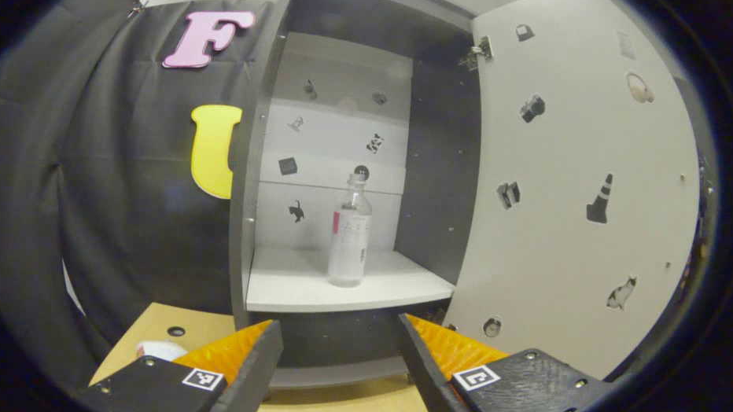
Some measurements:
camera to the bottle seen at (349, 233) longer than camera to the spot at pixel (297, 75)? No
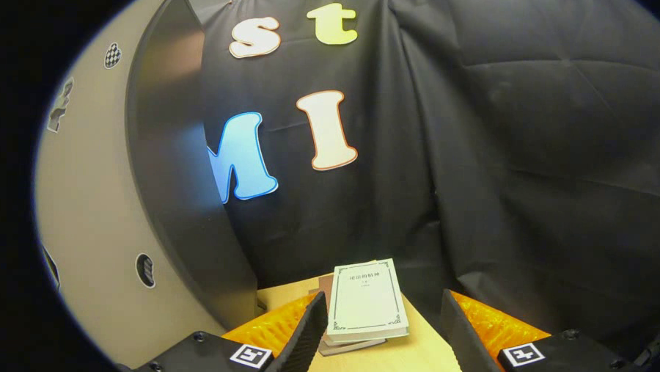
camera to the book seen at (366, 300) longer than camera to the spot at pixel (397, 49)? No
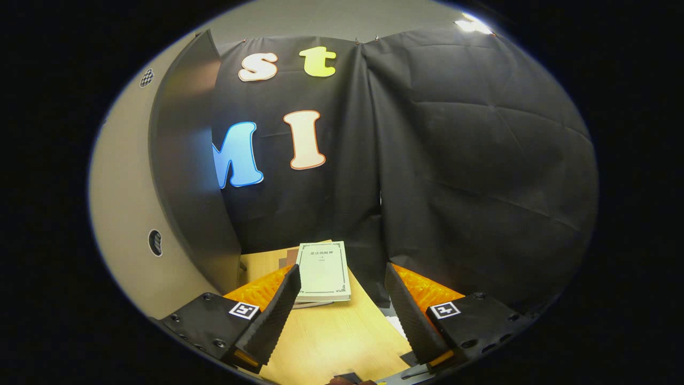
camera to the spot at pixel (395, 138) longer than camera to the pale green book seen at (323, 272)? Yes
